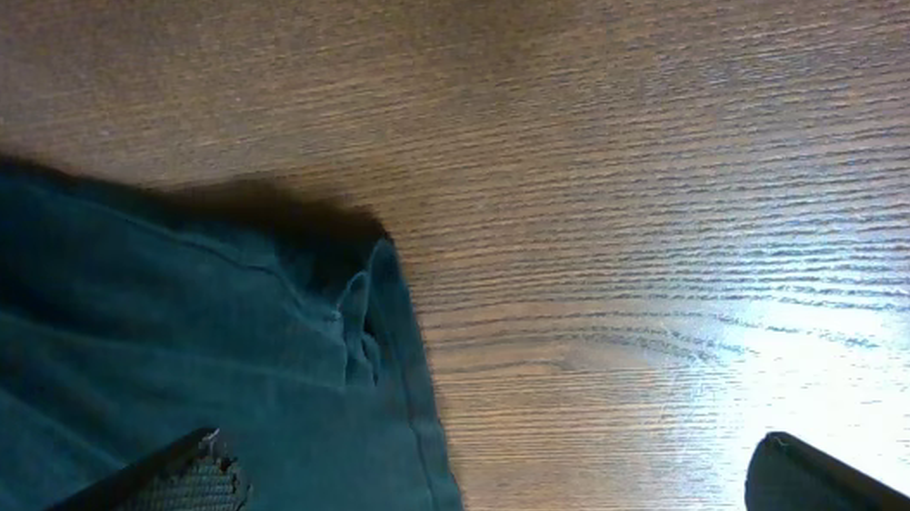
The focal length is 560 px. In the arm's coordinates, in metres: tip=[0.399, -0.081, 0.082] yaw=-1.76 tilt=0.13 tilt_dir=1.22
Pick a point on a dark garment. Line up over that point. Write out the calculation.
Dark garment: pixel (147, 325)
Spot straight below the gripper: (528, 250)
Gap right in the picture ≈ -0.143 m
Gap up in the picture ≈ -0.040 m
Picture right, in the arm's axes = (cos(yaw), sin(yaw)) = (cos(-1.76), sin(-1.76)) = (-0.188, -0.982)
Picture up, in the arm's axes = (-sin(yaw), cos(yaw)) = (0.982, -0.188)
Move = gap right * picture right + gap up * picture up = -0.143 * (-0.188, -0.982) + (-0.040) * (0.982, -0.188) = (-0.012, 0.148) m
Goal = tip + move = (0.399, -0.081) + (-0.012, 0.148) = (0.387, 0.067) m
Distance to move = sqrt((-0.012)^2 + 0.148^2) = 0.148 m
Lined up to begin with (within 0.02 m)? 0.148 >= 0.02, so no
